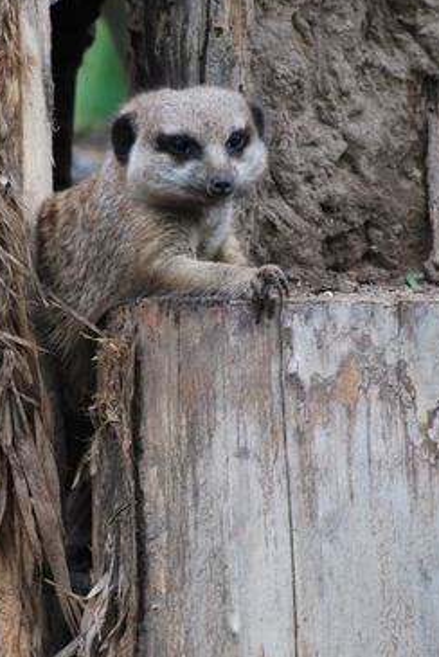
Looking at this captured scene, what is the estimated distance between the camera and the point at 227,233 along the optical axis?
10937 mm

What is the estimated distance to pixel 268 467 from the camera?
26.8 ft

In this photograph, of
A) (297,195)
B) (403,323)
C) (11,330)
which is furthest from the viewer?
(297,195)

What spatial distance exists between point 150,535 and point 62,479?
1991mm

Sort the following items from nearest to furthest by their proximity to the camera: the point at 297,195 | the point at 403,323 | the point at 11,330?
1. the point at 403,323
2. the point at 11,330
3. the point at 297,195

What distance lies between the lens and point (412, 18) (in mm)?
11332

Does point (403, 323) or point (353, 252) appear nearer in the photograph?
point (403, 323)

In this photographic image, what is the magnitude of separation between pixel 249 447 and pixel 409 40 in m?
3.55

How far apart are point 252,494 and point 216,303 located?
588 mm

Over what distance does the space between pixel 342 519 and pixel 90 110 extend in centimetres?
2020

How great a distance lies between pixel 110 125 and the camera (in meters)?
10.8

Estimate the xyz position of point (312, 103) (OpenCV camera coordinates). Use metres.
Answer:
(0.36, -0.88, 11.26)

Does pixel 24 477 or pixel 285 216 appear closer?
pixel 24 477

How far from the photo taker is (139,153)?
34.5 feet

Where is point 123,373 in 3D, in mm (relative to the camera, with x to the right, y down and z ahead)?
(-293, 137, 8768)

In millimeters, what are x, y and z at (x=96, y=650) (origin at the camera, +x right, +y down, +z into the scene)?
(-381, 996, 8887)

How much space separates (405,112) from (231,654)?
369cm

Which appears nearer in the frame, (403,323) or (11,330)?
(403,323)

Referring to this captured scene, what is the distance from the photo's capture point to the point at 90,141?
89.2ft

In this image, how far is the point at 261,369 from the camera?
26.8 feet

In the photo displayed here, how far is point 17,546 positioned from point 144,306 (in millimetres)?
1106

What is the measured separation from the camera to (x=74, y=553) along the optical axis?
11.1 meters

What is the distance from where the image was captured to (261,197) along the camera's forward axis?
1132cm
